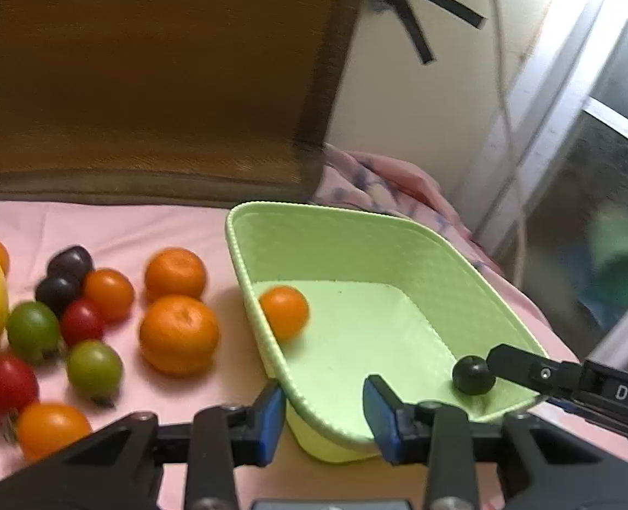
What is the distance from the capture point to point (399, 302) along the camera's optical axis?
0.293 m

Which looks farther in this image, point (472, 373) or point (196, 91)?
point (196, 91)

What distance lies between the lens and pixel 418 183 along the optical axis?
0.468 m

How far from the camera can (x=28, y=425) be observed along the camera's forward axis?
110 mm

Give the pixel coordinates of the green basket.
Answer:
(321, 210)

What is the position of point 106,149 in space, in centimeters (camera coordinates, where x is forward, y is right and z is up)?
(31.7, -18.2, 9.6)

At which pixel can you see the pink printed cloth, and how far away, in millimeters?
(130,229), 263 millimeters

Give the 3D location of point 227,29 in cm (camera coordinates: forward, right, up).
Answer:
(30.8, -7.5, 19.6)

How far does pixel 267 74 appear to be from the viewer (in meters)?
0.347

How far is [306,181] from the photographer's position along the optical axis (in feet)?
1.307

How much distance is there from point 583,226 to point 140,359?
51.0cm

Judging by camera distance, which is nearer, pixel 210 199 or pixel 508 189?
pixel 210 199

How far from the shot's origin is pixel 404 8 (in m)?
0.363

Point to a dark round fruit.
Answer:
(473, 375)

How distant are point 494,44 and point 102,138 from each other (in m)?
0.457

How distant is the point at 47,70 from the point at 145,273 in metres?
0.222

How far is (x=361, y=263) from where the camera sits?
0.291 metres

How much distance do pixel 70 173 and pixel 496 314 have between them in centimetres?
34.2

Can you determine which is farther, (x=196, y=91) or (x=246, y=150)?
(x=246, y=150)

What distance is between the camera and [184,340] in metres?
0.174

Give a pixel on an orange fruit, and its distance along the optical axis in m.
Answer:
(284, 312), 0.207 m
